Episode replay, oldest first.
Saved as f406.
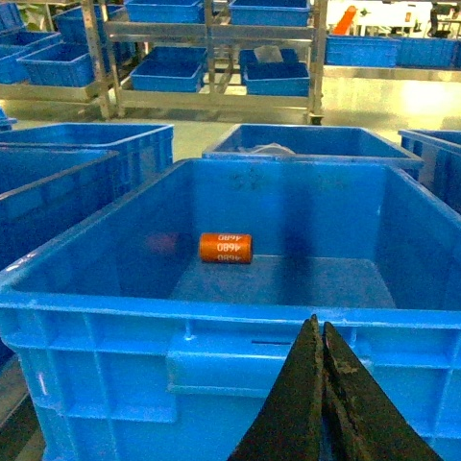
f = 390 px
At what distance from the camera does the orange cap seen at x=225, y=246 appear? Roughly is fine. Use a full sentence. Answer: From the lens, the orange cap seen at x=225, y=246 is about 23 inches away.
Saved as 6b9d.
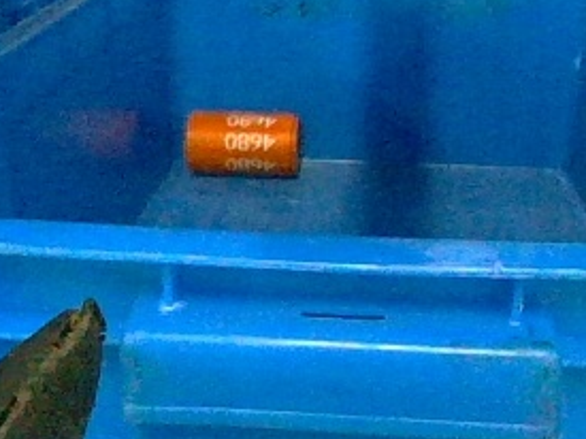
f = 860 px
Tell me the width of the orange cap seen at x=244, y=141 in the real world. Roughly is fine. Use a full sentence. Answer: From the image, the width of the orange cap seen at x=244, y=141 is estimated at 2 inches.
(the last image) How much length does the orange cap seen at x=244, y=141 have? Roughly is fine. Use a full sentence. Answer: The estimated length of the orange cap seen at x=244, y=141 is 3 inches.
